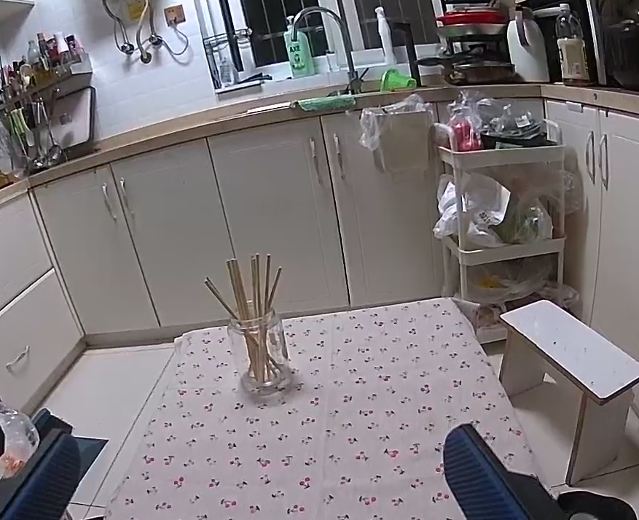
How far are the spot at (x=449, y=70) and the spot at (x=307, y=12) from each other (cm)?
~76.8 cm
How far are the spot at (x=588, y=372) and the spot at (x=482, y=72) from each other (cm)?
~99.4 cm
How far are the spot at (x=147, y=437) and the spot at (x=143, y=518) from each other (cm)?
~15.6 cm
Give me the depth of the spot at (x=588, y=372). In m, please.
~0.798 m
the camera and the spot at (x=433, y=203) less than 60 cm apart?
no
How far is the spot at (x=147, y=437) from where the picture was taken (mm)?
~577 mm
